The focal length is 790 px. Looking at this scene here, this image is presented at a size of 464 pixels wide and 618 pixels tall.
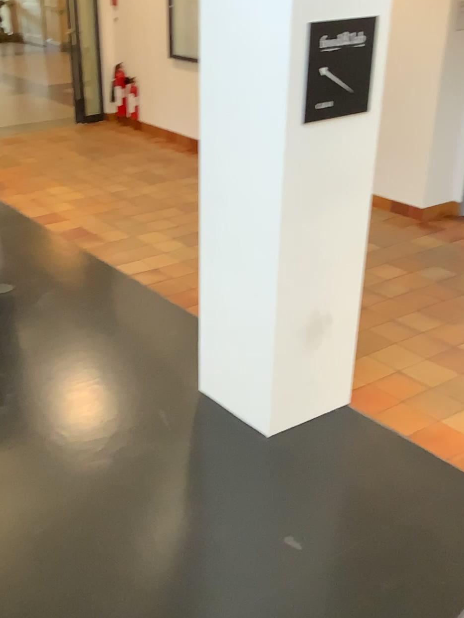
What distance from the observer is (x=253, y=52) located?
11.5 ft

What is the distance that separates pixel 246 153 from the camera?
3709 mm

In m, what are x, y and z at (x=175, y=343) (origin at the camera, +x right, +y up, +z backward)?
(-0.36, -0.22, -4.97)

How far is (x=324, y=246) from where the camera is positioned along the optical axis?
385cm

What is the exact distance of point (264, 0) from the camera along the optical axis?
11.0 ft

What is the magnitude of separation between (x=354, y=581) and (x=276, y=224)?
1.57 metres

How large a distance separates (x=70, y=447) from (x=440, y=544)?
1.82 metres

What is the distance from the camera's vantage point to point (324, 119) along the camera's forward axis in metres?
3.55

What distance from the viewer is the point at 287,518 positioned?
11.5 ft

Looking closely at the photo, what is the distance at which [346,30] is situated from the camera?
3.46 m

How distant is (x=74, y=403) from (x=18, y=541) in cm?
114

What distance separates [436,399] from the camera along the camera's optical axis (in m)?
4.48

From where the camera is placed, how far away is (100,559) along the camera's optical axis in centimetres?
324

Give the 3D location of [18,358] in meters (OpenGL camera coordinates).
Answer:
(-1.30, -0.30, -4.77)

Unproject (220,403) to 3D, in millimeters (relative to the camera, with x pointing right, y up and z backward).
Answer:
(-66, -519, -4355)
